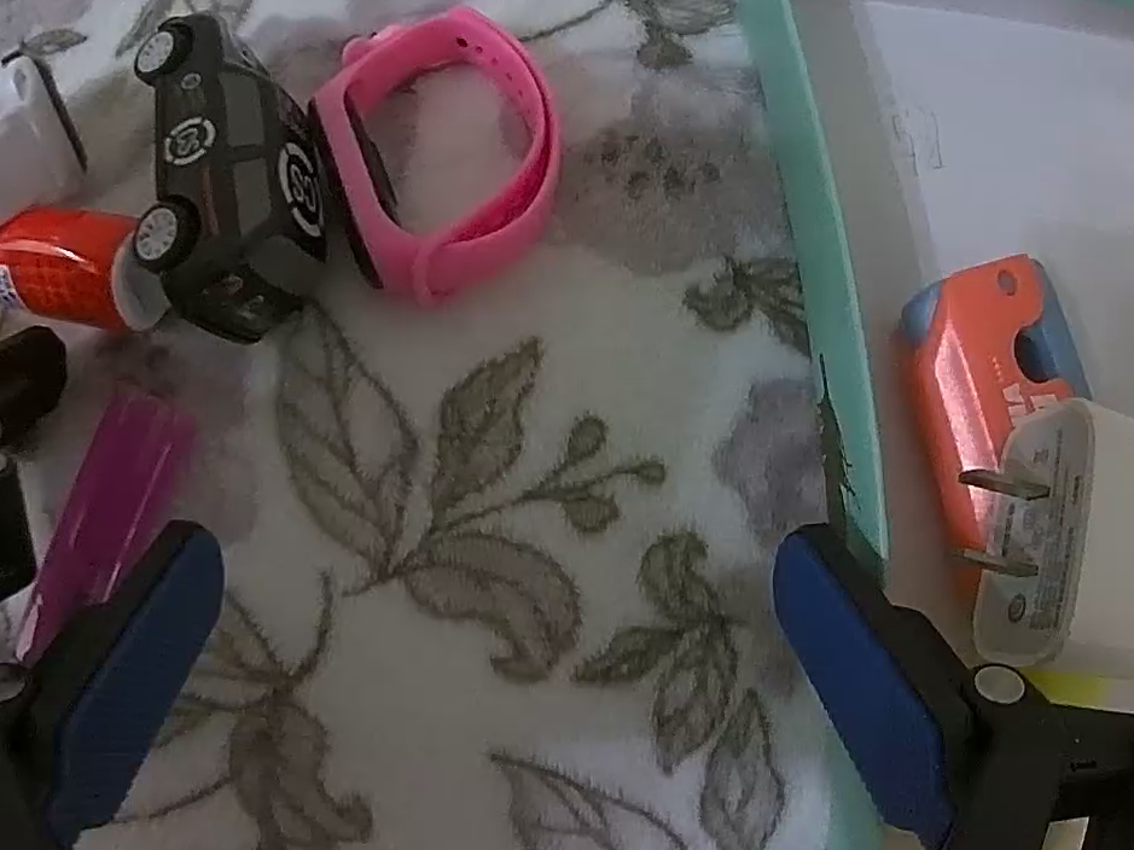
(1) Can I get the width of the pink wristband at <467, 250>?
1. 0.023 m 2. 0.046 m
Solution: 2.
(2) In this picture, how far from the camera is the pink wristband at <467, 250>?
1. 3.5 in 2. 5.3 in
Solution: 2.
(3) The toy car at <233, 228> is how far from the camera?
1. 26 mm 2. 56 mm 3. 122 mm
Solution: 3.
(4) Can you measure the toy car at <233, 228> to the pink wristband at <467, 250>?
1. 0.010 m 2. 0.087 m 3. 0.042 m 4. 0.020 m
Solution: 3.
